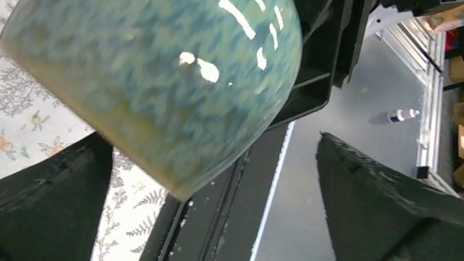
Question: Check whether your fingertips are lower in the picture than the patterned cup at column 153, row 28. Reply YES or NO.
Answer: YES

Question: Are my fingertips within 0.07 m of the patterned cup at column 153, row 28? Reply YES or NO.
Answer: YES

